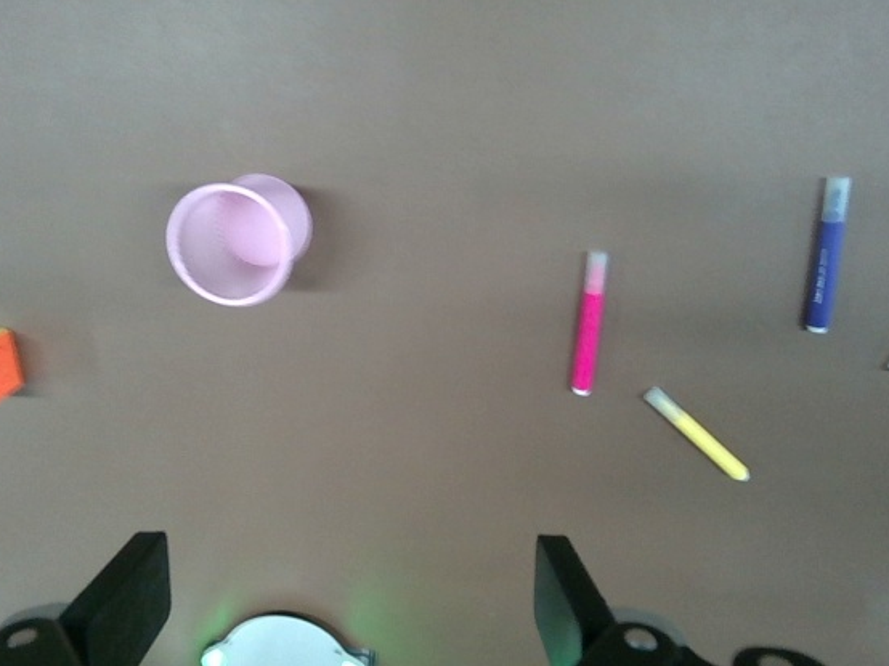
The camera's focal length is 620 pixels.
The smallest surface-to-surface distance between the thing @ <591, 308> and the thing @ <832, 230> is 17 centimetres.
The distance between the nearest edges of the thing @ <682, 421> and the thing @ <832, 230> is 12 centimetres.
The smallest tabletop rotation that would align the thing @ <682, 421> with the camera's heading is 45°.
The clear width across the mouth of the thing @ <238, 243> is 8 centimetres.
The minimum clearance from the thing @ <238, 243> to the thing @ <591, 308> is 23 centimetres.
